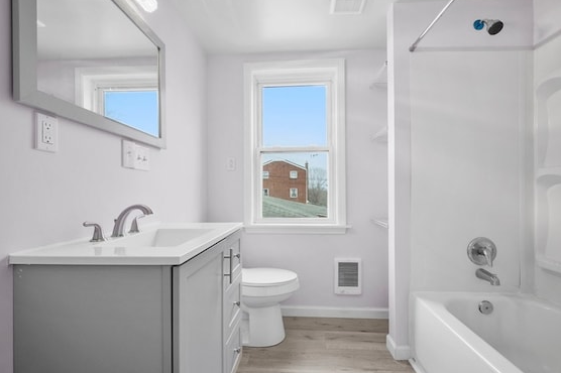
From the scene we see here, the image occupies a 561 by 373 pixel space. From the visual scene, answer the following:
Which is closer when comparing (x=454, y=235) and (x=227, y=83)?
(x=454, y=235)

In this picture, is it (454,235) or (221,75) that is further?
(221,75)

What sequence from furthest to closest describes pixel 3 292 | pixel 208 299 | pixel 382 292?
pixel 382 292 > pixel 208 299 > pixel 3 292

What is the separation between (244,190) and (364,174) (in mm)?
988

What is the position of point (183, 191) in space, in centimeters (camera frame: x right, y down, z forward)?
(-65, 3, 209)

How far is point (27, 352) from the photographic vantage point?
853 millimetres

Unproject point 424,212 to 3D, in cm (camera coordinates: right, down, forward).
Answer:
(88, 16, 185)

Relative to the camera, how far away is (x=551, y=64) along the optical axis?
1661 millimetres

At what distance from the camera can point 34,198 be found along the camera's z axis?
96cm

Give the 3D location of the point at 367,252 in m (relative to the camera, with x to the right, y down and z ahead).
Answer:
(0.71, 0.53, 2.45)

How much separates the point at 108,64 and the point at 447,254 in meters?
2.03

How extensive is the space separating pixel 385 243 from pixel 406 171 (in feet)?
2.63

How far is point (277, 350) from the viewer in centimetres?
194

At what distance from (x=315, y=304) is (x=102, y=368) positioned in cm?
189

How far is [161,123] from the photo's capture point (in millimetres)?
1720

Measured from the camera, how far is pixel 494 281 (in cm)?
166

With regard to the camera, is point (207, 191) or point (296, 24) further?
point (207, 191)

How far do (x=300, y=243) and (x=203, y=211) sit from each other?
2.73 feet

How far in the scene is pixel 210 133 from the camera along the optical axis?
8.57 feet

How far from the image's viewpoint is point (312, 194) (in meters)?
2.63

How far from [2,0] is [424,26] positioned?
1999 millimetres

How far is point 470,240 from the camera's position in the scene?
182 cm

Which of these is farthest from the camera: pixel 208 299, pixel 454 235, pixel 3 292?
pixel 454 235
